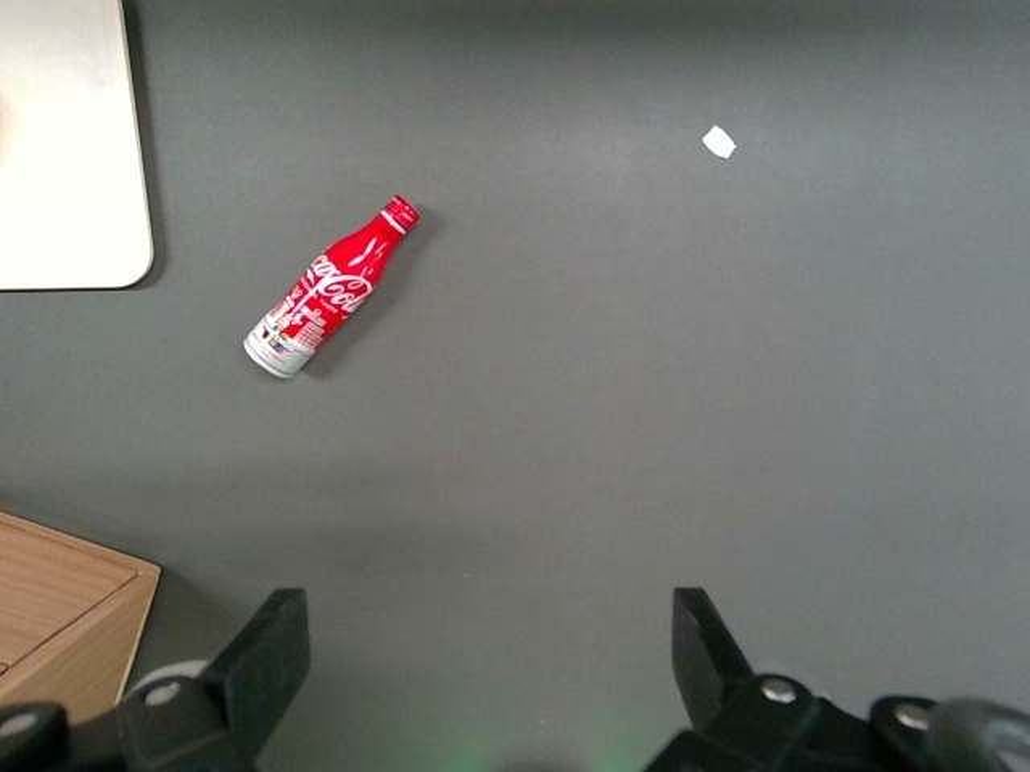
<question>Check the length of the bottle at 341,277. [centimeters] No need to be exact.</question>
<answer>approximately 19 cm</answer>
<question>Before the grasp: does the bottle at 341,277 fit within a 10 cm grip aperture? Answer yes or no.</question>
<answer>yes</answer>
<question>how far away is the bottle at 341,277 from the camera in this shot
[centimeters] No need to be exact.</question>
<answer>approximately 52 cm</answer>
